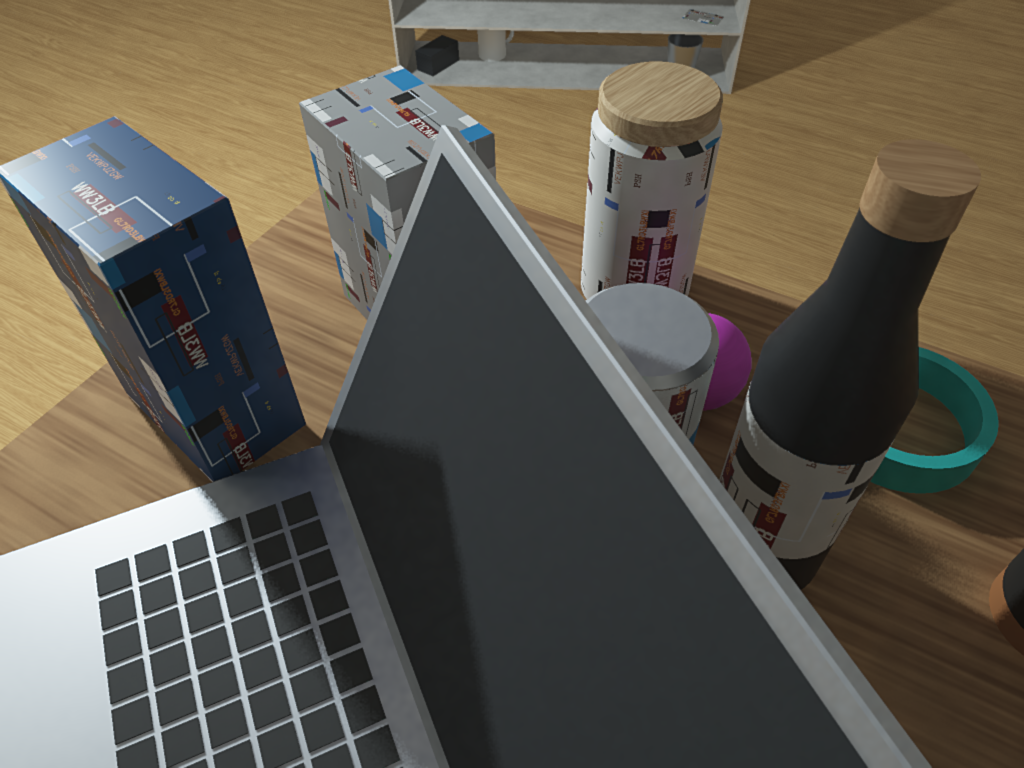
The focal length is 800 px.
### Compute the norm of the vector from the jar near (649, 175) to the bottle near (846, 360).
around 19.0 cm

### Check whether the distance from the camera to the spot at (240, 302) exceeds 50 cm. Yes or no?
no

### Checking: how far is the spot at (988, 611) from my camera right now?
around 39.2 cm

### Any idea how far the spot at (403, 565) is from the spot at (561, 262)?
around 27.7 cm

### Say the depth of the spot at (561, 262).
around 56.7 cm

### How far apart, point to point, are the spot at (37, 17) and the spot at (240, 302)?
around 246.5 cm

